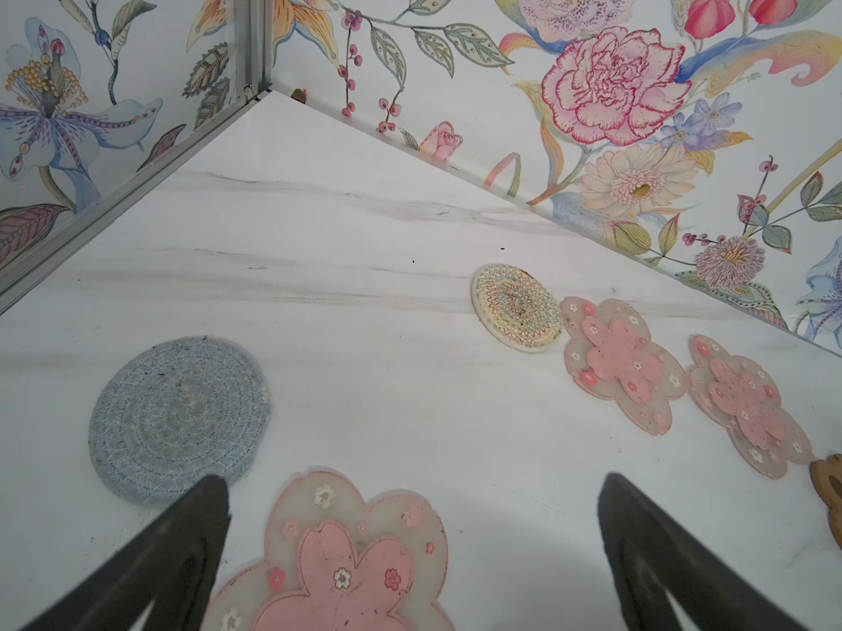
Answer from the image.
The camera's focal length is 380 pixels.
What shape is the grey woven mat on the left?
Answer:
It is round.
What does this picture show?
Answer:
It shows several coasters lying on a white marble-look surface in front of floral-patterned panels, with two dark gripper fingers at the bottom.
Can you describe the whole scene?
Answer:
A white surface with faint grey streaks holds several coasters, including pink flower-shaped ones and round woven ones. Behind it are white panels decorated with colourful flowers and leaves. Two dark, blurry gripper fingers reach in from the bottom edge.
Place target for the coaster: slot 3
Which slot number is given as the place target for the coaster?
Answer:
The place target is slot 3.
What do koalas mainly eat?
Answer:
Koalas mainly eat eucalyptus leaves.
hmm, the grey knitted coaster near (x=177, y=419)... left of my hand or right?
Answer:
left
